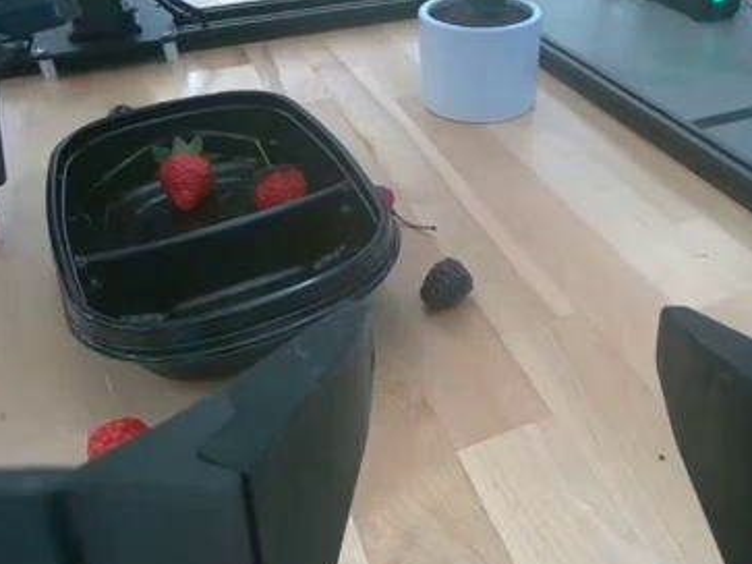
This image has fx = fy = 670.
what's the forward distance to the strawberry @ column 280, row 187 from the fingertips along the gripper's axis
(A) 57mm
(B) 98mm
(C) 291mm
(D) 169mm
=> C
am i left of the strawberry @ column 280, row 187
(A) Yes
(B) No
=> B
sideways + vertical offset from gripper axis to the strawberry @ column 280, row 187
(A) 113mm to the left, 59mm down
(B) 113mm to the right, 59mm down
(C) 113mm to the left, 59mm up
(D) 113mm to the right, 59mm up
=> A
